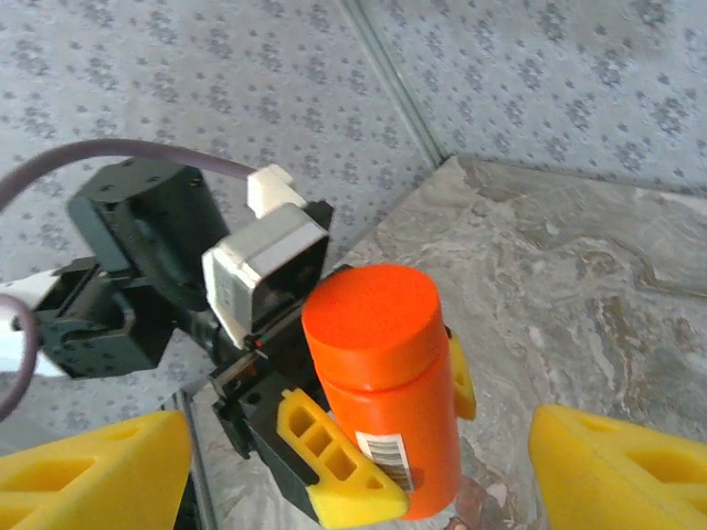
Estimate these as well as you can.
(1) Camera distance of the spot at pixel (483,436) in millimetres?
Solution: About 454 mm.
(2) Camera distance of the spot at pixel (231,260) in millimetres?
Solution: About 154 mm.
(3) Camera distance of the spot at pixel (681,477) in millimetres?
Solution: About 70 mm.
(4) Camera distance of the spot at pixel (398,96) in millimetres?
Solution: About 872 mm.
(5) Camera distance of the spot at pixel (82,99) in millimetres?
Solution: About 645 mm.
(6) Camera distance of the spot at pixel (176,256) in millimetres?
Solution: About 240 mm.
